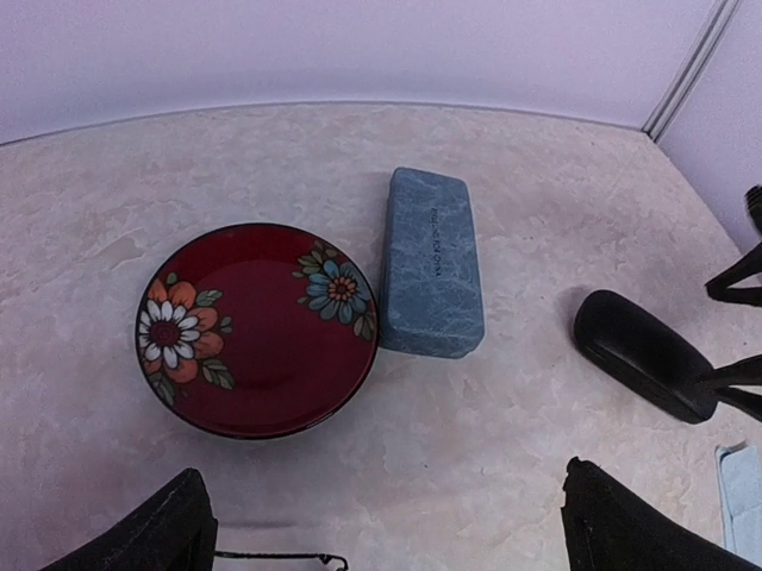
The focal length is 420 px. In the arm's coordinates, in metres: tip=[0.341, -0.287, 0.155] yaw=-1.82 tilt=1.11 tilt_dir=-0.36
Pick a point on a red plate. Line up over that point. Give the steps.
Red plate: pixel (257, 327)
Going straight down, the gripper lands at: (335, 531)
Error right in the image ≈ -0.057 m
Error up in the image ≈ 0.125 m
Image right, in the arm's axes = (cos(yaw), sin(yaw)) = (cos(-1.82), sin(-1.82)) = (-0.247, -0.969)
Image up, in the arm's axes = (-sin(yaw), cos(yaw)) = (0.969, -0.247)
Move = error right · image right + error up · image up = -0.057 · (-0.247, -0.969) + 0.125 · (0.969, -0.247) = (0.135, 0.024) m
Goal = tip + move = (0.341, -0.287) + (0.135, 0.024) = (0.476, -0.263) m
Length of the move = √(0.135² + 0.024²) = 0.137 m
Already lined up (within 0.02 m)? 0.137 ≥ 0.02, so no
